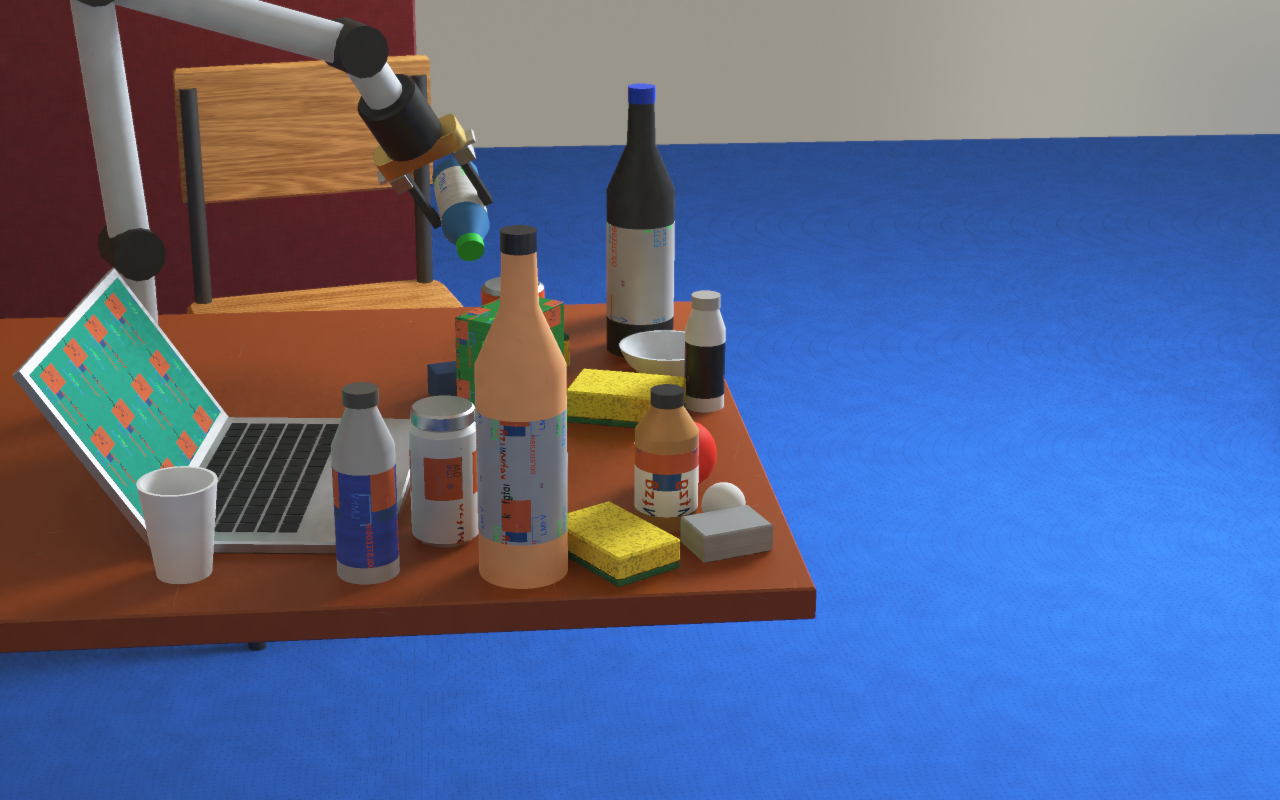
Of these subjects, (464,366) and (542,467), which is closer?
(542,467)

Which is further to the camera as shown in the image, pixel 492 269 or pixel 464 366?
pixel 492 269

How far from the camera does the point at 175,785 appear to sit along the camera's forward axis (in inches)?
106.51

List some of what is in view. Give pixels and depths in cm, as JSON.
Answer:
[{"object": "bottle", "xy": [364, 490], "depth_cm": 161.4}]

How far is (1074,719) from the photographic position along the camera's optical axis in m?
2.894

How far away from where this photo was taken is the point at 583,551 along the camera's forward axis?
1.672 metres

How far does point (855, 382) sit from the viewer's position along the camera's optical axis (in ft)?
14.031

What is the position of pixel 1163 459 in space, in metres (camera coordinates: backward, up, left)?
(-3.865, -0.118, -1.038)

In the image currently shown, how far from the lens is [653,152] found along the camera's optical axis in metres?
2.137

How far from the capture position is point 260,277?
3.638 metres

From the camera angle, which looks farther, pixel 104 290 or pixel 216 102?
pixel 216 102

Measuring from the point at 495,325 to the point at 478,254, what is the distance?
567 mm

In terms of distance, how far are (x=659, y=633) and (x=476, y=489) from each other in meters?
1.476

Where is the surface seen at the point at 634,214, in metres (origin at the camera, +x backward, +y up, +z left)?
(-2.136, 0.203, 0.006)

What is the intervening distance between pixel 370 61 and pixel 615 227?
0.340 meters

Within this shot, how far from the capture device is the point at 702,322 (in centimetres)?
200.5

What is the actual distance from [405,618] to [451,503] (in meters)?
0.126

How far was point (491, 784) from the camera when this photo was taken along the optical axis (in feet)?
8.902
